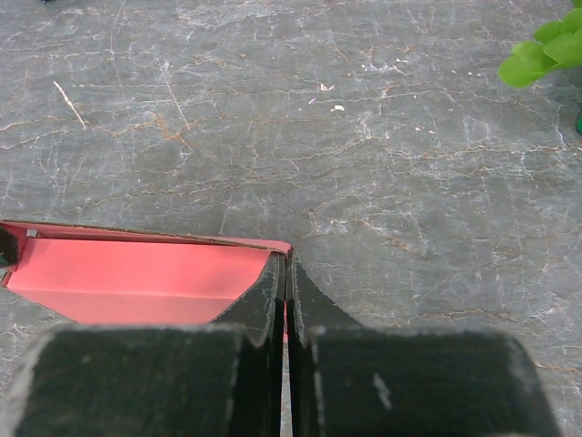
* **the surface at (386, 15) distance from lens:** 33 centimetres.
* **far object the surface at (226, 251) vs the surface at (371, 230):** The surface at (371, 230).
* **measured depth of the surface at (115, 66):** 32 centimetres.
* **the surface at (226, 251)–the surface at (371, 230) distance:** 12 centimetres.
